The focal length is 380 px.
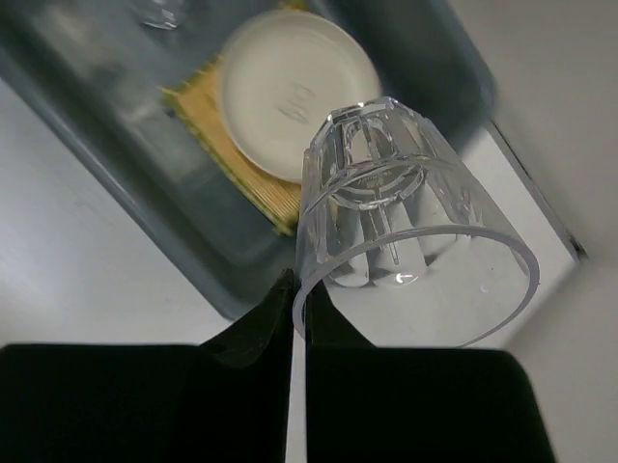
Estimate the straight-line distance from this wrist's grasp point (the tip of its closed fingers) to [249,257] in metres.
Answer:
0.34

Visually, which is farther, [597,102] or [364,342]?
[597,102]

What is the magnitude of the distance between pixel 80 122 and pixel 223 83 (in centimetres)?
17.4

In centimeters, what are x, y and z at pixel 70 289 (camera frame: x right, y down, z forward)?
(-28.5, 7.0, 43.3)

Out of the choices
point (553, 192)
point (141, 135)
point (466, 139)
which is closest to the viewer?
point (466, 139)

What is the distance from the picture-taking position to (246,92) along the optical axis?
45.0 centimetres

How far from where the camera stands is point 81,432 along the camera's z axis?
0.03 m

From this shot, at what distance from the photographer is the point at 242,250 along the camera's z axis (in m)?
0.48

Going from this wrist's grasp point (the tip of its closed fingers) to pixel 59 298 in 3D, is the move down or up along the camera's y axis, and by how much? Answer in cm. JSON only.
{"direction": "down", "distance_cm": 6.1}

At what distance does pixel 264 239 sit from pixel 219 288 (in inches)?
6.00

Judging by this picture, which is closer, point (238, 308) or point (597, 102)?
point (238, 308)

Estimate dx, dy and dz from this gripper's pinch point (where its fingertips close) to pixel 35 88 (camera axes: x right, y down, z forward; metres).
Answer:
(-0.214, -0.129, 0.142)

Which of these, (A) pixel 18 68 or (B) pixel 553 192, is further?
(B) pixel 553 192

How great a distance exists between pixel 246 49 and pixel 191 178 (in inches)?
6.55

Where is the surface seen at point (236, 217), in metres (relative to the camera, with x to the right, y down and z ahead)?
(-0.102, -0.014, 0.477)

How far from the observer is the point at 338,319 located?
94mm

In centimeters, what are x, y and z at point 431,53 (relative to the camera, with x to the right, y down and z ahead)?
(12.9, -19.9, 42.7)

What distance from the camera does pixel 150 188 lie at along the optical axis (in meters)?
0.41

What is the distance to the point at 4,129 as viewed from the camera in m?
0.41

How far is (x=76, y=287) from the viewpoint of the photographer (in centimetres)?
43.5

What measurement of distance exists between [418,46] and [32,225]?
48.1 centimetres

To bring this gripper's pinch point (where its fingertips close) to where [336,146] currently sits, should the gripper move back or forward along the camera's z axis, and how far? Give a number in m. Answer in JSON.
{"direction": "forward", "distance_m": 0.036}

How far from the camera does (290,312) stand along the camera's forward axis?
0.10 metres

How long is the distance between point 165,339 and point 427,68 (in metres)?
0.46

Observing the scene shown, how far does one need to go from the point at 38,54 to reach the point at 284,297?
0.46 metres

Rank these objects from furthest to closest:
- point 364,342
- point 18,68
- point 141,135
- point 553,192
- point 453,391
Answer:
point 553,192, point 141,135, point 18,68, point 364,342, point 453,391

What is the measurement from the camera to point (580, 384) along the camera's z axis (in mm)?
504
